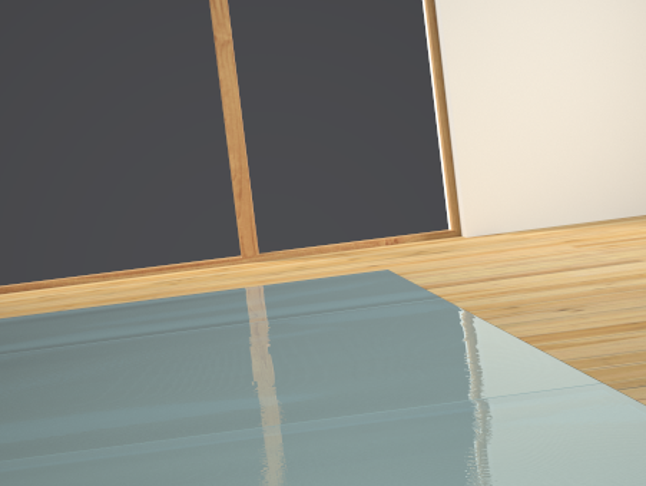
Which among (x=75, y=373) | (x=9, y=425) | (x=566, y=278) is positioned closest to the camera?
(x=9, y=425)

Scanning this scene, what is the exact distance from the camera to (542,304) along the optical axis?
3.11 meters

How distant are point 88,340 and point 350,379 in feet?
4.32

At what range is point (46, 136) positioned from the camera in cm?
570

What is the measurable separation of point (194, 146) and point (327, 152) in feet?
2.00

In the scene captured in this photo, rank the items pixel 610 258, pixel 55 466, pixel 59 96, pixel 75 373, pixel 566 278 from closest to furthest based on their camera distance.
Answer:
pixel 55 466, pixel 75 373, pixel 566 278, pixel 610 258, pixel 59 96

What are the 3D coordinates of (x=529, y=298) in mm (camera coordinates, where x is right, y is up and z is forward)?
(522, -142, 3252)

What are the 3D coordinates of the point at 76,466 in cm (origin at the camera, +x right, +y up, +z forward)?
(-37, -33, 188)

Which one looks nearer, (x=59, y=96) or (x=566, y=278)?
(x=566, y=278)

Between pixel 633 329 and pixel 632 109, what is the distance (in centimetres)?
337

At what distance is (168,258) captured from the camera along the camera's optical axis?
577 centimetres

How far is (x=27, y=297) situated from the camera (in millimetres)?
5308

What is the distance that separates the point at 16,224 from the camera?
571 centimetres

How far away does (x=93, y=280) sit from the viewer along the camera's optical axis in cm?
573

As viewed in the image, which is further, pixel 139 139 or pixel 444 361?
pixel 139 139

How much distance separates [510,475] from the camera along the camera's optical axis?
1.55 m

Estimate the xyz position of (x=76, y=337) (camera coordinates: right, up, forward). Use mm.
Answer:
(-701, -269, 3584)

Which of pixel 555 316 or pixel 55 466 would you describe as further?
pixel 555 316

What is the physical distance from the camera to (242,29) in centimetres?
575

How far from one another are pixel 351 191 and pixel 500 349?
3.35 metres

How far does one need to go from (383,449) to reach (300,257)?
3995 mm

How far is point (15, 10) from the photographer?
5.66 metres

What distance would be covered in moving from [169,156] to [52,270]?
2.44ft
